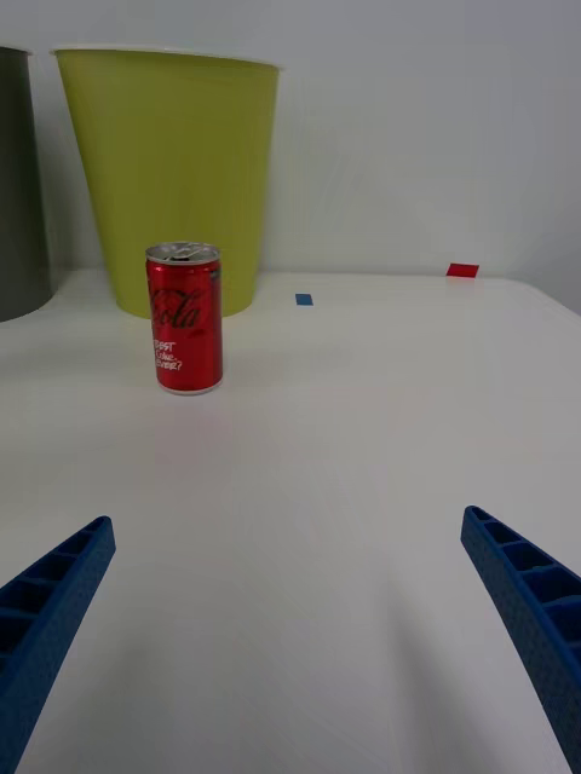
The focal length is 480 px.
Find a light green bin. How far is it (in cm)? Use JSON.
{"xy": [168, 171], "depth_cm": 40.2}
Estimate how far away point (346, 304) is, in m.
0.555
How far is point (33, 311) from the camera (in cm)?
49.2
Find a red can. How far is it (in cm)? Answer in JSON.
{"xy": [185, 316], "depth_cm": 32.7}
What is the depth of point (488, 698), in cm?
18.7
